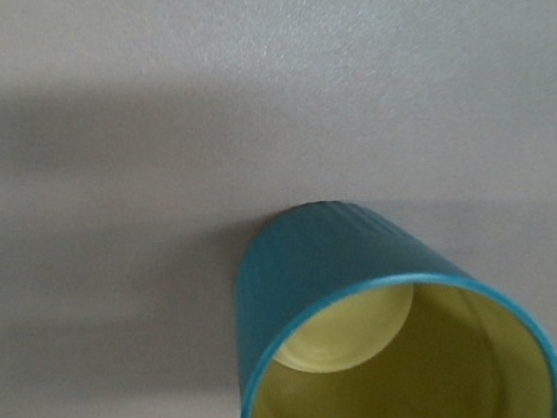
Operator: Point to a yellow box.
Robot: No yellow box in view, so I can't say.
Operator: Give a pixel on the cup, and its distance along the optical axis in m.
Robot: (343, 285), 0.136 metres
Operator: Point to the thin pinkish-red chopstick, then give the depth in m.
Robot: I can't see the thin pinkish-red chopstick here.
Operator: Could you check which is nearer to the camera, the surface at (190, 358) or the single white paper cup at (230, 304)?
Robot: I can't find the single white paper cup in this picture.
